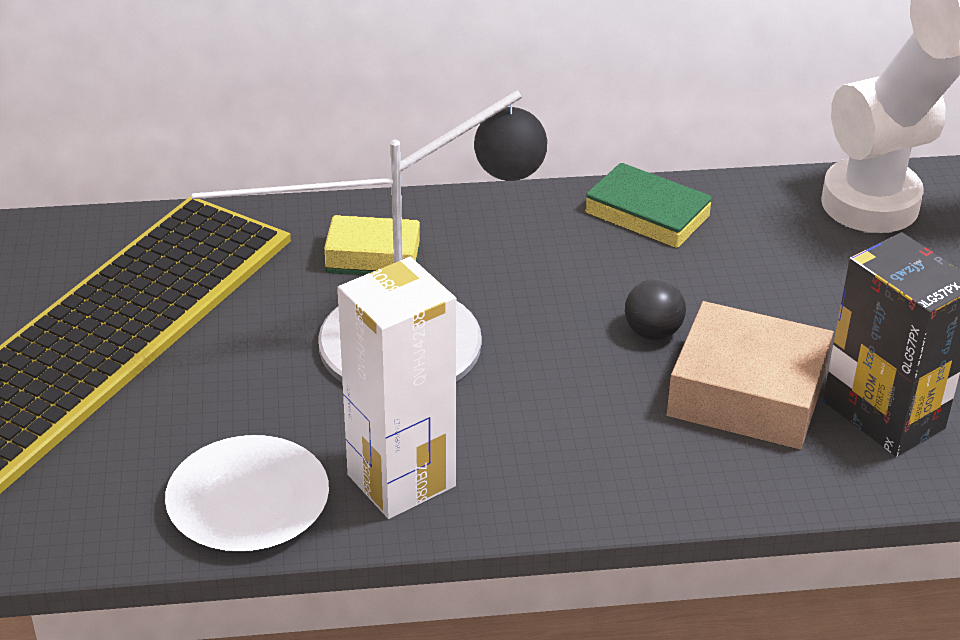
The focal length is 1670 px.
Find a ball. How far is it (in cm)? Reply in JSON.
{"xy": [511, 144], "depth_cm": 148.0}
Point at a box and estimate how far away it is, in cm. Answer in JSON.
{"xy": [750, 374], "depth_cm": 150.7}
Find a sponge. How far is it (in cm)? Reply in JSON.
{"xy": [366, 244], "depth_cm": 168.5}
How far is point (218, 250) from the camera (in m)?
1.700
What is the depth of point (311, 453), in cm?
147.5
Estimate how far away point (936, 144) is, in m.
2.081
